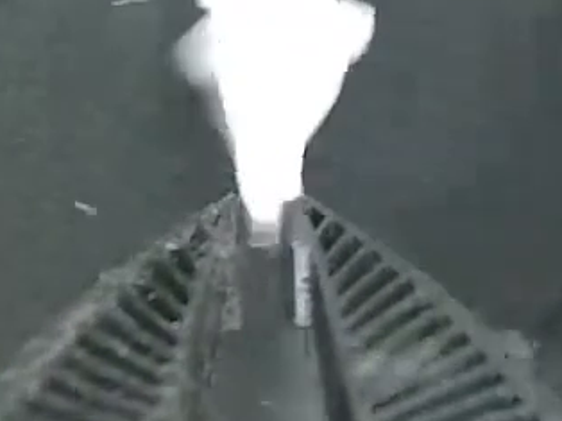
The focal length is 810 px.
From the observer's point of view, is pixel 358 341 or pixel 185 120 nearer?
pixel 358 341

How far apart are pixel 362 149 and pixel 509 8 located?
0.149 feet

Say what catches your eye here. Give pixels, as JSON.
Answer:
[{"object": "white two-prong plug", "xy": [276, 42]}]

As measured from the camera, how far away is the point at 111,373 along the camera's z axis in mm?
94

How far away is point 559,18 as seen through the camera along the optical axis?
0.18 meters

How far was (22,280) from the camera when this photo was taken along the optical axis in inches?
7.17

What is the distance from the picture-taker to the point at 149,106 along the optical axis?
171 millimetres

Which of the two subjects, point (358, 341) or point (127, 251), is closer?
point (358, 341)

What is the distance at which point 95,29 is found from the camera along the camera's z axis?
162mm

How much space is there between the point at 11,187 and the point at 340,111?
7.1 cm

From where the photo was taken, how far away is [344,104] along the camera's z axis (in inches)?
7.01

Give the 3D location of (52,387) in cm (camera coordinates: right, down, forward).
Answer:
(-2.4, 1.9, 9.1)

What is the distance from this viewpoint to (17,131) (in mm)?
168

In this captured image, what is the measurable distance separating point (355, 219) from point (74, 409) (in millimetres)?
109

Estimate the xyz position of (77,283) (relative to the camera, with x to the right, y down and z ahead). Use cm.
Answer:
(-4.4, 1.6, 18.5)

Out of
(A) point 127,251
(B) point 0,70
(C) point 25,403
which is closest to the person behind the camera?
(C) point 25,403

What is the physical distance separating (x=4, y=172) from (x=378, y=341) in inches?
4.02

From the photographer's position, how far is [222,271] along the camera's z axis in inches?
4.69
